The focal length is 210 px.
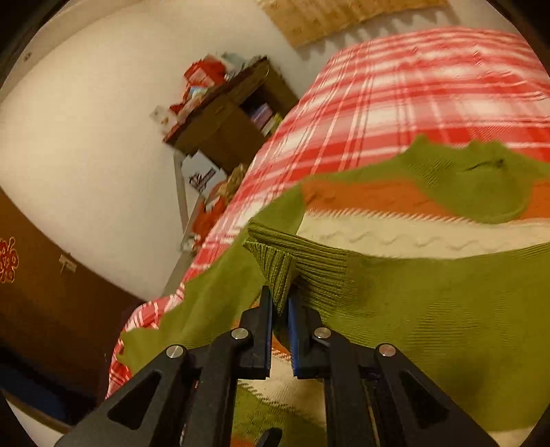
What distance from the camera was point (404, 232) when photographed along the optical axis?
131 millimetres

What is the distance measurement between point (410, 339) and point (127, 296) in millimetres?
1612

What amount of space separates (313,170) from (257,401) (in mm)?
243

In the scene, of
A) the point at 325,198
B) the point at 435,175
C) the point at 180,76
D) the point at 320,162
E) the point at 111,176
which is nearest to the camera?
the point at 435,175

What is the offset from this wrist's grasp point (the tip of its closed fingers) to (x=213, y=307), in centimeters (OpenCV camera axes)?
(-5.8, 2.7, 4.9)

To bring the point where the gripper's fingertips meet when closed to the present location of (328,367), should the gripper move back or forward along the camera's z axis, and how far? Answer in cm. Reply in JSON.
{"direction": "back", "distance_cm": 6.8}

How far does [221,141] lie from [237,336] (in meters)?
1.405

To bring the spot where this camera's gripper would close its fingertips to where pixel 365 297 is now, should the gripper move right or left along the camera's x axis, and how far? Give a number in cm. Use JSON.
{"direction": "right", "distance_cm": 5.7}

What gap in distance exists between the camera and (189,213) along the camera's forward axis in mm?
1605

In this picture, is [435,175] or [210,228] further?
[210,228]

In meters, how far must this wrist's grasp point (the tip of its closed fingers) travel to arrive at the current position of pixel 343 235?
0.070

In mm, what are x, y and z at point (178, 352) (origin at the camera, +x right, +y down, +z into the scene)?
(-36, 43, 64)

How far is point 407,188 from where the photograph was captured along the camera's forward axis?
0.146m

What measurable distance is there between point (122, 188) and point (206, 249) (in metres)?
1.363

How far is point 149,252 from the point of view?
137.3 centimetres

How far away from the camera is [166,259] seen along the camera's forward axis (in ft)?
4.844

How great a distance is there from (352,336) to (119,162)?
66.28 inches

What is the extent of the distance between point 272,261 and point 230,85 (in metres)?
1.615

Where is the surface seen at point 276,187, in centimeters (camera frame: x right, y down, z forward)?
(0.1, -6.4, 27.0)

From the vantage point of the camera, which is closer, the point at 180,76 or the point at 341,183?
the point at 341,183

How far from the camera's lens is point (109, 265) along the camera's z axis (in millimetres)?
1138

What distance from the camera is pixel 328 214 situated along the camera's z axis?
6.93 inches

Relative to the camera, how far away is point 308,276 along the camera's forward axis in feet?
0.406

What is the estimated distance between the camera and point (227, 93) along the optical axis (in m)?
1.210

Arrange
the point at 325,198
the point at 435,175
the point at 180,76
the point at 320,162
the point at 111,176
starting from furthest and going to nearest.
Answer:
the point at 180,76
the point at 111,176
the point at 320,162
the point at 325,198
the point at 435,175

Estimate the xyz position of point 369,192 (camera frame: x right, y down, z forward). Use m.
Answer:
(0.080, -0.038, 0.166)

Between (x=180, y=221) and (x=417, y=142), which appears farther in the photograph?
(x=180, y=221)
